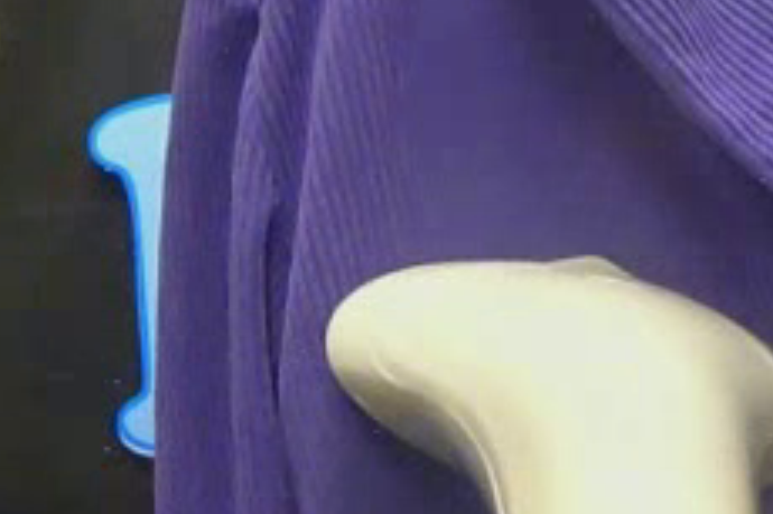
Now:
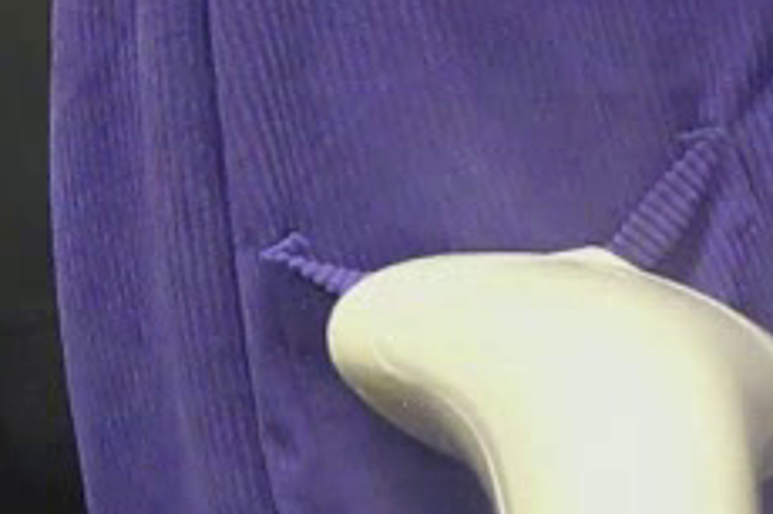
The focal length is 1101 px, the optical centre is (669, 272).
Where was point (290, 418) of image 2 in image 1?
out of view
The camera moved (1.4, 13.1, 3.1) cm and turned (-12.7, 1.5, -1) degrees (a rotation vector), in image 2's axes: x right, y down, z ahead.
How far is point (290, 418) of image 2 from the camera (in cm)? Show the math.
Same point in image 1: out of view, so can't triangulate
Depth by eye ≈ 25.4 cm
